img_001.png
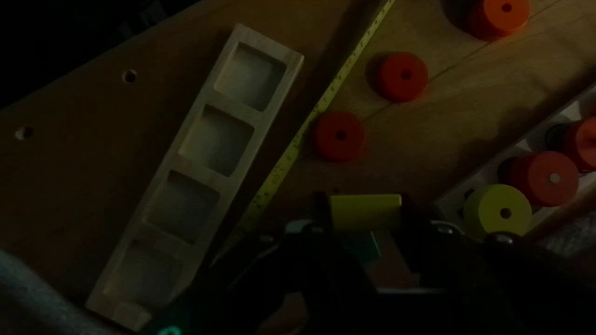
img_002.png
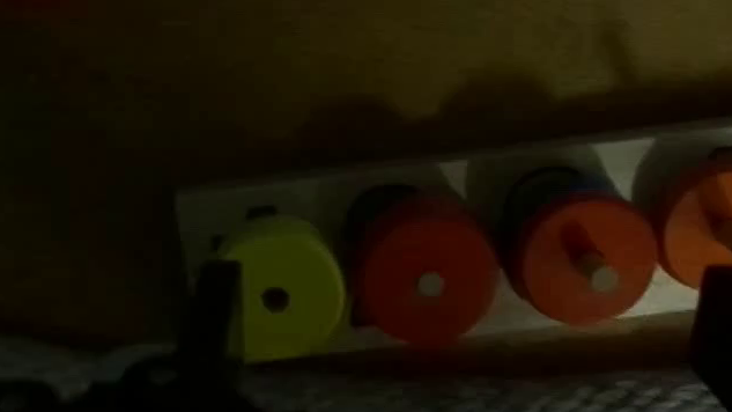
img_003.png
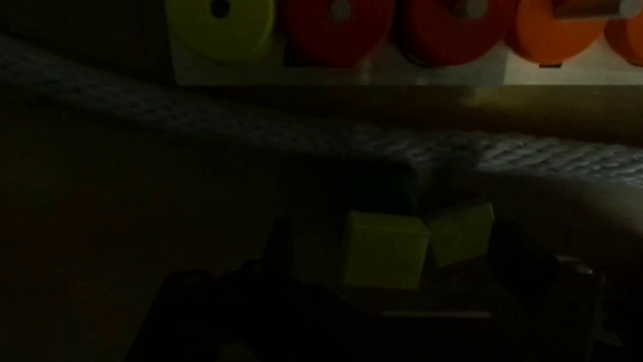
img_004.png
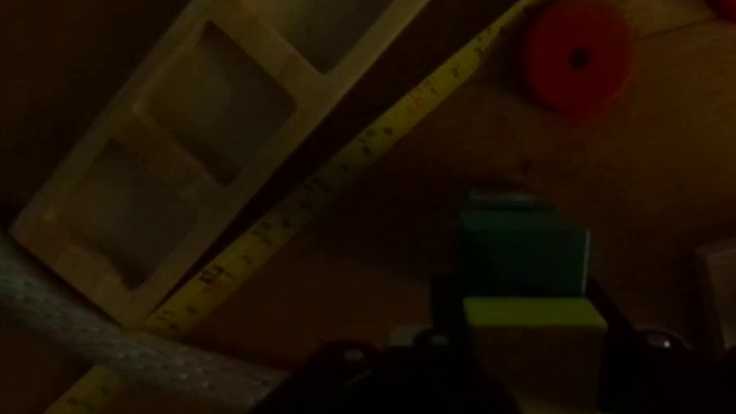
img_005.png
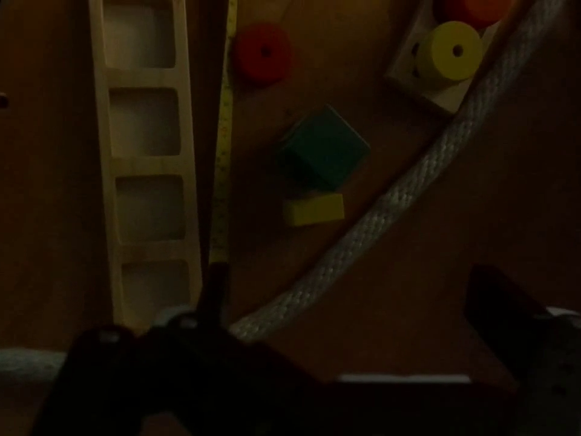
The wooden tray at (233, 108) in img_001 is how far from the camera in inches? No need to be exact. 9 inches
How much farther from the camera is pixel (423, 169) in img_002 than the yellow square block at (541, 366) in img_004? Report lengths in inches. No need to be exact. 4 inches
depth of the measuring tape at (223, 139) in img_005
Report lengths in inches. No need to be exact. 11 inches
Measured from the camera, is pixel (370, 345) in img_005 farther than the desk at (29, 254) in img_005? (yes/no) yes
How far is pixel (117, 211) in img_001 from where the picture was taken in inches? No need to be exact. 9 inches
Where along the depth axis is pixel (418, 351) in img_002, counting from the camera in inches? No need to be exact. 10 inches
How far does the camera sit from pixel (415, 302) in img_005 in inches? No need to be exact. 13 inches
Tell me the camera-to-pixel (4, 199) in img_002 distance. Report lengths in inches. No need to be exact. 10 inches
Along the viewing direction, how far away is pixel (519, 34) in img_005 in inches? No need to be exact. 12 inches
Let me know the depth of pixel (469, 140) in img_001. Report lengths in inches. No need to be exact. 10 inches
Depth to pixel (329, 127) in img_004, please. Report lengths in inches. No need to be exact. 8 inches
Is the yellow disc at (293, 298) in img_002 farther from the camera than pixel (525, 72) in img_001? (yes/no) no
